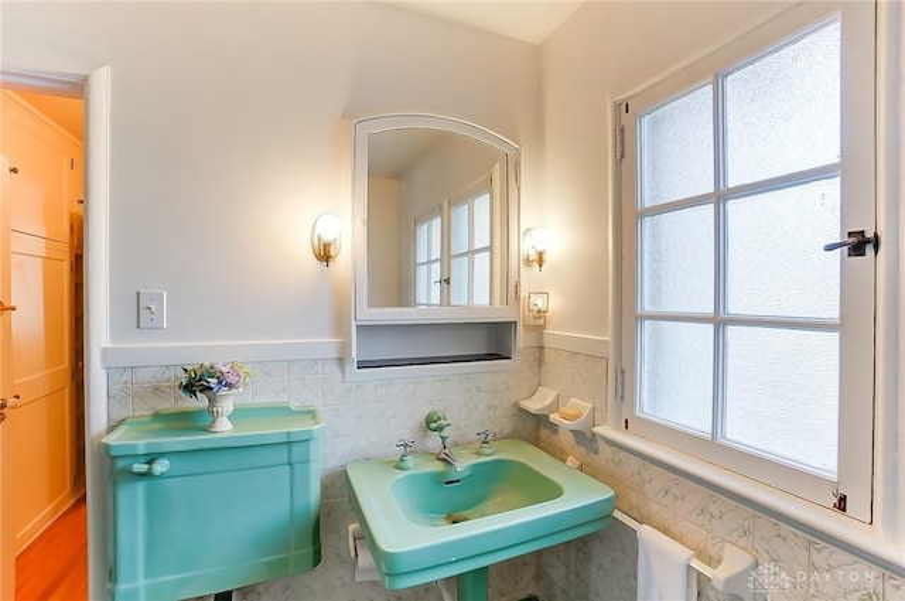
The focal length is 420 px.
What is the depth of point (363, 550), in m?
1.30
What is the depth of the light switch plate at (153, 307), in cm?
127.1
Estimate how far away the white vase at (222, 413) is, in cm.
122.3
